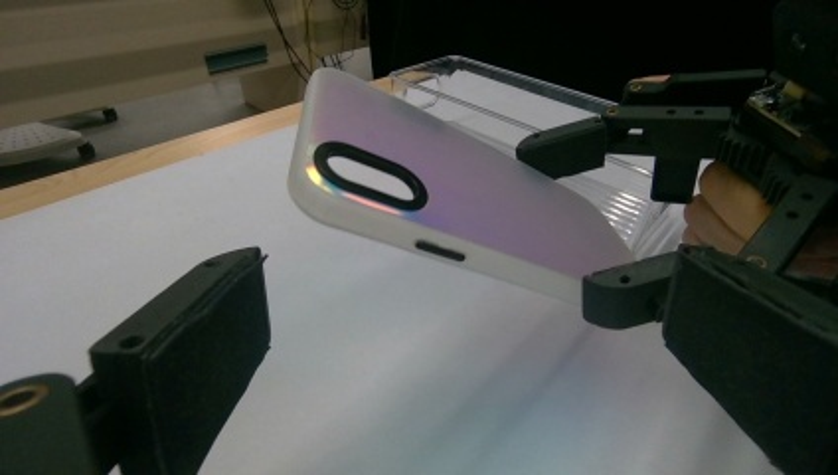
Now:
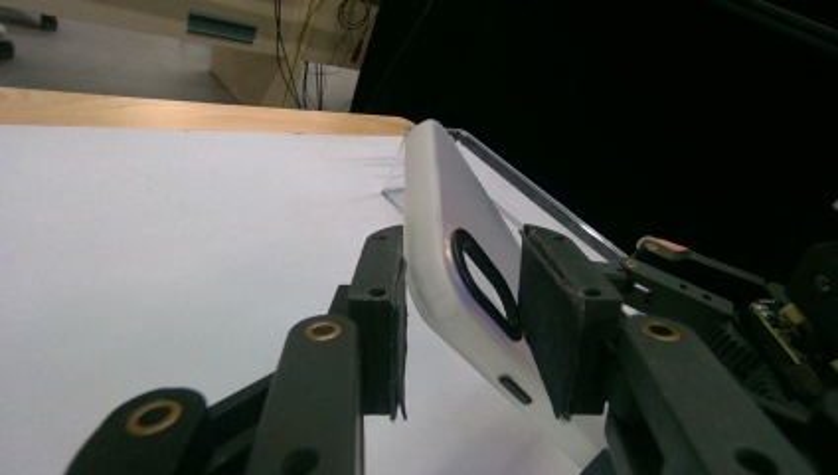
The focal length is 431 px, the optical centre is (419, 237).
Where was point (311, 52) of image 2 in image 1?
[321, 47]
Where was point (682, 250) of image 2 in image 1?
[668, 77]
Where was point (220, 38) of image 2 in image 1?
[238, 68]
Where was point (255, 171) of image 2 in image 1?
[269, 168]
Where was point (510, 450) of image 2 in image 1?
[564, 346]
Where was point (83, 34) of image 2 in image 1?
[138, 113]
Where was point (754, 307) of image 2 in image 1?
[749, 101]
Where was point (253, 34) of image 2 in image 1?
[265, 52]
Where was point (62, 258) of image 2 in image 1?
[119, 290]
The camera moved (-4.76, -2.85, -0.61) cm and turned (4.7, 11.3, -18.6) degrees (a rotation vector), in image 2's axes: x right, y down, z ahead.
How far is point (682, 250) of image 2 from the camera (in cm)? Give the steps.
Same point in image 1: (668, 77)
Lens distortion: small
Corrected for the turn = (668, 77) rotated by (-4.7, -11.3, 18.6) degrees = (590, 193)
Shift in x = 590 - 682 = -92 px
Pixels from centre = 590 - 419 = 171 px
Depth = (focal length * move right - pixels from centre * move ahead) / shift = (431 * (-4.76) - 171 * (-0.61)) / (-92) = (-2051.56 - (-104.31)) / (-92) = -1947.25 / (-92) = 21.2 cm
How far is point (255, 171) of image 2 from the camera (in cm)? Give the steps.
Same point in image 1: (269, 168)
Lens distortion: small
Corrected for the turn = (269, 168) rotated by (-4.7, -11.3, 18.6) degrees = (198, 137)
Shift in x = 198 - 255 = -57 px
Pixels from centre = 198 - 419 = -221 px
Depth = (focal length * move right - pixels from centre * move ahead) / shift = (431 * (-4.76) - (-221) * (-0.61)) / (-57) = (-2051.56 - 134.81) / (-57) = -2186.37 / (-57) = 38.4 cm
